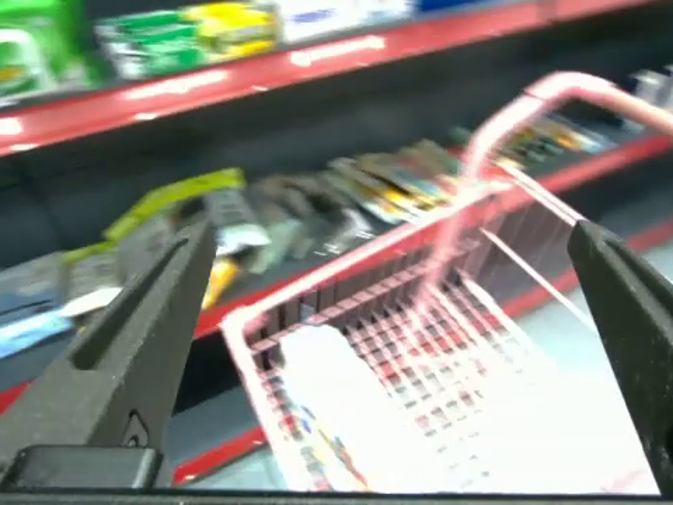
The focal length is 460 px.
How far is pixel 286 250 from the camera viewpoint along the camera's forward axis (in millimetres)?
910

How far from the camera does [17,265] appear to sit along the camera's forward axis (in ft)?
3.163

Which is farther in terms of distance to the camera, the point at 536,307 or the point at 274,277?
the point at 536,307

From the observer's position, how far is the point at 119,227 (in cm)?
97.8

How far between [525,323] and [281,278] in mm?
824

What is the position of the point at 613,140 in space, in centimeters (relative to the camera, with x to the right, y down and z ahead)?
(70.4, -28.4, 114.4)

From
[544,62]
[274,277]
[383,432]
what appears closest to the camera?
[383,432]

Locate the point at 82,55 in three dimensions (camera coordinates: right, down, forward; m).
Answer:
(-0.292, -0.227, 0.539)

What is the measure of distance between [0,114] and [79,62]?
104 mm

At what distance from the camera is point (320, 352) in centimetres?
53.9

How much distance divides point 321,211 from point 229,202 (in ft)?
0.611

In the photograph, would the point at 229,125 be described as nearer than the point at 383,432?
No

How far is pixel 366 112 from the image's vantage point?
1082 mm

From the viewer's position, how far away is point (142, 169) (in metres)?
0.955

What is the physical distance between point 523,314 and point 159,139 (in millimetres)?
1087

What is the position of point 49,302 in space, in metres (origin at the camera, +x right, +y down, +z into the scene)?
(-0.510, 0.089, 0.836)

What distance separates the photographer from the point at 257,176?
105.8cm

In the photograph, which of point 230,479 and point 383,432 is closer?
point 383,432

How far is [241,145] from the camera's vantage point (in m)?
1.007

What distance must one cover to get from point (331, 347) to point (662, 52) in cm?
146.1

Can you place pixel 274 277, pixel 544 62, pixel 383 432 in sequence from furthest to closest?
pixel 544 62
pixel 274 277
pixel 383 432

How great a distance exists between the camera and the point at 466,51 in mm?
1082

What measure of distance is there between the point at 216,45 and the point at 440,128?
0.729m
